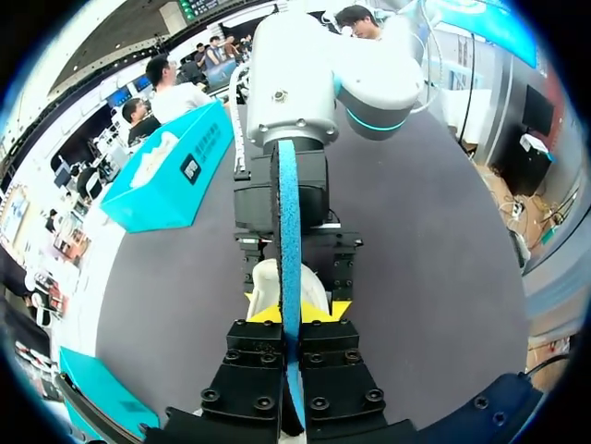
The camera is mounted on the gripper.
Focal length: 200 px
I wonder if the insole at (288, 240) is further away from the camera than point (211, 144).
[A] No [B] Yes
A
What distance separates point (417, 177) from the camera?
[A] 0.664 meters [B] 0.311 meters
B
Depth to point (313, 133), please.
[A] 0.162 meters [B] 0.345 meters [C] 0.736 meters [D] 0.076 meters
A
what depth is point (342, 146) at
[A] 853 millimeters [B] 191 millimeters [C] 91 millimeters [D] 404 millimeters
D
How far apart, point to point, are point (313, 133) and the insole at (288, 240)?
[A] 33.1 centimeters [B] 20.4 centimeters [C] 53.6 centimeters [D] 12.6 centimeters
D
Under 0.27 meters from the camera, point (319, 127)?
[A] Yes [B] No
A
